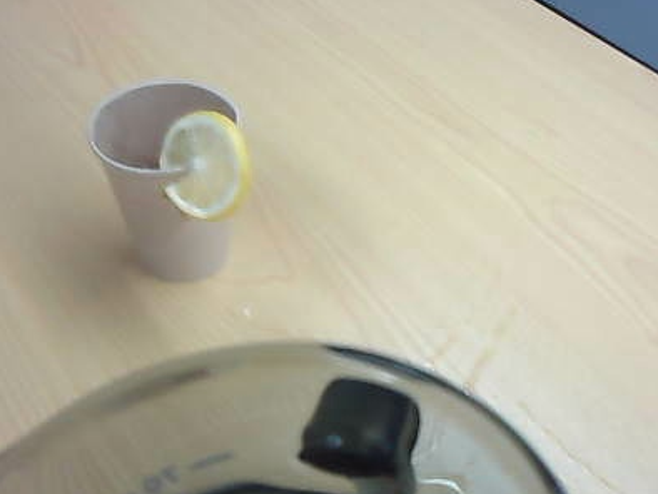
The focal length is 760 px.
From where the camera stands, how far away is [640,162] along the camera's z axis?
54.1 centimetres

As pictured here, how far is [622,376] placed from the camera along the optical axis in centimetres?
40.9

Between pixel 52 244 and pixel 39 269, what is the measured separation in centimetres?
2.1

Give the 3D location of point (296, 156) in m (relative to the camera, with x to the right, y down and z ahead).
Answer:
(-0.022, -0.063, 0.532)

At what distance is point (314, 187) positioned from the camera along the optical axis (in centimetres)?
51.0

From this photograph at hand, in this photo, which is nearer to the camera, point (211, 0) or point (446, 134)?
point (446, 134)

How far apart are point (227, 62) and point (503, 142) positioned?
0.224m

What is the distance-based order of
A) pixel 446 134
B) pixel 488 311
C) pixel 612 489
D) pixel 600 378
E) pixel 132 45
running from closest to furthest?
pixel 612 489, pixel 600 378, pixel 488 311, pixel 446 134, pixel 132 45

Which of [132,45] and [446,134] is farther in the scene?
[132,45]

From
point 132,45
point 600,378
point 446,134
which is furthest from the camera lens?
point 132,45

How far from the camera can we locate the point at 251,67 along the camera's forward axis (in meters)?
0.604

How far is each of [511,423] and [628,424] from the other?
0.063m

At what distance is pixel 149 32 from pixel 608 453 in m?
0.474

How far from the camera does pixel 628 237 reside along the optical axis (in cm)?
48.6

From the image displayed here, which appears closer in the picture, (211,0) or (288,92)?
(288,92)

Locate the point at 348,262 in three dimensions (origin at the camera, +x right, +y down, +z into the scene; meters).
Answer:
(0.012, 0.010, 0.463)

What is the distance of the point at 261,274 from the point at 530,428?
0.584 feet

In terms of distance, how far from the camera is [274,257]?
0.463m

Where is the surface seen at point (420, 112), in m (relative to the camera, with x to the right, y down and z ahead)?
(0.068, -0.101, 0.573)

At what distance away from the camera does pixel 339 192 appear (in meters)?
0.507

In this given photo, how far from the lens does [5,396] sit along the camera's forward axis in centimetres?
39.0

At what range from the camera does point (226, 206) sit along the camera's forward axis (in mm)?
369

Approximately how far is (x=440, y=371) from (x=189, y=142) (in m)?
0.177
